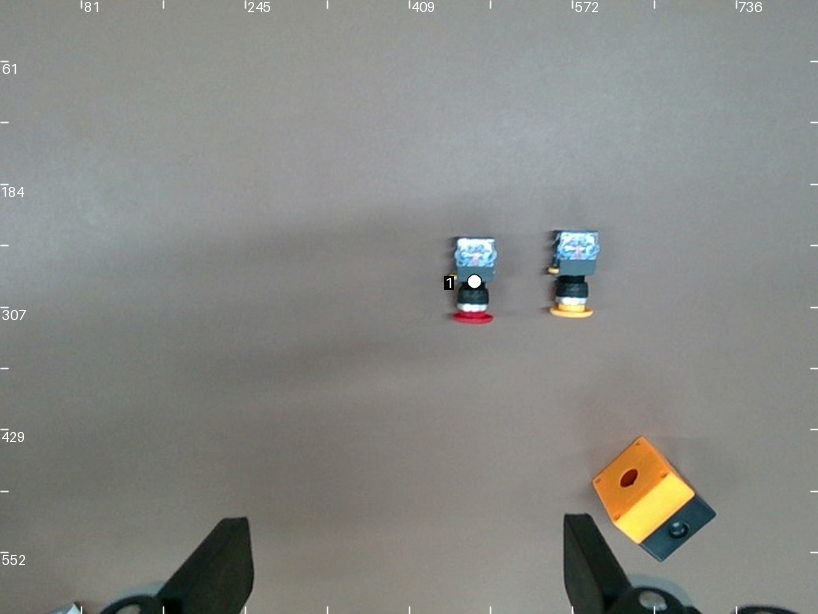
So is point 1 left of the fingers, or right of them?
Right.
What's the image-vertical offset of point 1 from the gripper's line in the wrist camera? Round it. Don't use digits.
Seven centimetres up.
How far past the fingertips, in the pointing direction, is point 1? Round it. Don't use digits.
Thirty-two centimetres.
